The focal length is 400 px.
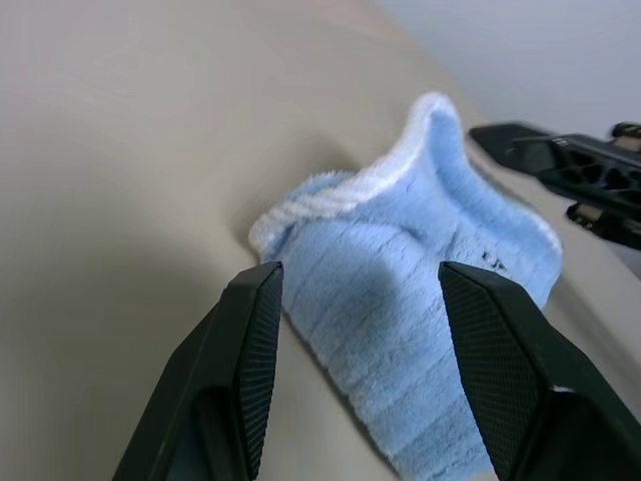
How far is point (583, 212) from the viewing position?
22.6 centimetres

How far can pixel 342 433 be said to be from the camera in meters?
0.147

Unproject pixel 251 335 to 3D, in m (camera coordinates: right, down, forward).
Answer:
(-0.012, 0.017, 0.071)

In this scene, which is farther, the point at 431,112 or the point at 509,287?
the point at 431,112

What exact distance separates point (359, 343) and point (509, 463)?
0.253 feet

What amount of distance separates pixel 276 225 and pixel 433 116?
80 millimetres

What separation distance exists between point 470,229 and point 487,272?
101 millimetres

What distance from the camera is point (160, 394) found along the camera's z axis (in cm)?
6.2

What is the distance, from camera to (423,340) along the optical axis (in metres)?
0.137

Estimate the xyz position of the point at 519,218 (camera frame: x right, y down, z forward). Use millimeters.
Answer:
(97, -11, 191)

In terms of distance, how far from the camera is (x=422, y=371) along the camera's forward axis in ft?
0.452

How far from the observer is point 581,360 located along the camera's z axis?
63 millimetres

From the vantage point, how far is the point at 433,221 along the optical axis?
6.51 inches

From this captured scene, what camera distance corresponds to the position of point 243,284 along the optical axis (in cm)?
8.1

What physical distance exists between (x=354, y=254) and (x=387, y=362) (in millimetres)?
40

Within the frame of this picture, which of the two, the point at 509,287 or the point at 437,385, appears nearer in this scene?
the point at 509,287

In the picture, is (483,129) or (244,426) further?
(483,129)

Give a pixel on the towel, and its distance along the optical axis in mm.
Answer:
[400, 302], 139 mm
